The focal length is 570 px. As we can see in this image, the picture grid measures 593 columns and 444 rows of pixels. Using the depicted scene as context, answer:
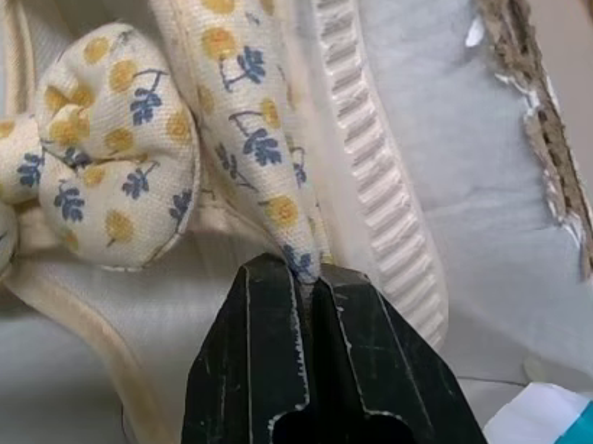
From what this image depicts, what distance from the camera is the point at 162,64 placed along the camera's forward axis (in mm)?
93

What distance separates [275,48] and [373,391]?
2.23 inches

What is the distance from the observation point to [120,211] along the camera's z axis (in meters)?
0.099

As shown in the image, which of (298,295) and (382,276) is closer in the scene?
(298,295)

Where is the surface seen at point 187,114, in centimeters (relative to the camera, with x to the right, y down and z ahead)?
(-1.8, -1.7, 9.3)

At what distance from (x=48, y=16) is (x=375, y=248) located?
0.091 m

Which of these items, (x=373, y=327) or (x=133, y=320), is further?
(x=133, y=320)

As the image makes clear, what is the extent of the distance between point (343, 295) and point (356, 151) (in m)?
0.055

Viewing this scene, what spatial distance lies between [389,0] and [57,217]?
82mm

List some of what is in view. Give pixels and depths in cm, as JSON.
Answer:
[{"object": "flowered bow", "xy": [33, 188], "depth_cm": 10.8}]

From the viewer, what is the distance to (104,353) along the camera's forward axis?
13.3 cm

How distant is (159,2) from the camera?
87 millimetres

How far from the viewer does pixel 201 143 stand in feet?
0.316

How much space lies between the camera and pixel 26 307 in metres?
0.124

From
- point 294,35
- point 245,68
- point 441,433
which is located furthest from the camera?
point 294,35

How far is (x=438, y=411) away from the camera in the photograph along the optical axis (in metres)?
0.065

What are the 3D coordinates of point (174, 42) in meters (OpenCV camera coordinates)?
(-0.019, -0.028, 0.088)

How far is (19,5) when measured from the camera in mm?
126
